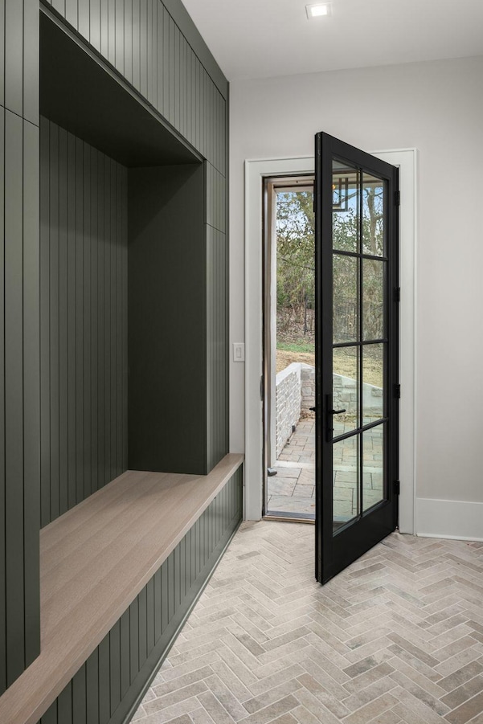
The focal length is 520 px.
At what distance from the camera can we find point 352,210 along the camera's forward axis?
2797 mm

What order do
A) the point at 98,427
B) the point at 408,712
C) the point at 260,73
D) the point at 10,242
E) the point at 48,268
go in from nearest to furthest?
the point at 10,242 → the point at 408,712 → the point at 48,268 → the point at 98,427 → the point at 260,73

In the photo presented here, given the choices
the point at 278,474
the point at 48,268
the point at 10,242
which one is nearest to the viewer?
the point at 10,242

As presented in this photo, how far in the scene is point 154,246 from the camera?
116 inches

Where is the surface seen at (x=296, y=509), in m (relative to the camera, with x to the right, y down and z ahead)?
(0.39, 1.04, 3.69)

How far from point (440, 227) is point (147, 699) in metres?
2.79

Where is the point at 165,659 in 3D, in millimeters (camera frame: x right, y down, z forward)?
(-294, 1147, 2029)

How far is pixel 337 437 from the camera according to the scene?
2.74m

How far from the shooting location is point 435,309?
124 inches

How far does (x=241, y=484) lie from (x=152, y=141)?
2.10 meters

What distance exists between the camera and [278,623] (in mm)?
2273

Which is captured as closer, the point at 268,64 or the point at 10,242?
the point at 10,242

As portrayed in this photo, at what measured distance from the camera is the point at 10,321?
1.24m

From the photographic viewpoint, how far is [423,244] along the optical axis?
3130 millimetres

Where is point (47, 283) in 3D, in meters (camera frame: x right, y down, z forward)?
(-0.83, -0.34, 2.23)

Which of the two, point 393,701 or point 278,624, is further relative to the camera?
point 278,624

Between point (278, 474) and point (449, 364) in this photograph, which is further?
point (278, 474)

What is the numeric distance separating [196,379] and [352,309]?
0.94m

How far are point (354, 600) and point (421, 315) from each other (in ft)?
5.47

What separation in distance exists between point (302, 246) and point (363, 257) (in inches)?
136

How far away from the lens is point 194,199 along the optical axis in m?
2.87

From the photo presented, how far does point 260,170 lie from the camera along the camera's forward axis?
328 centimetres

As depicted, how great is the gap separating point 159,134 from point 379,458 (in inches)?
84.4
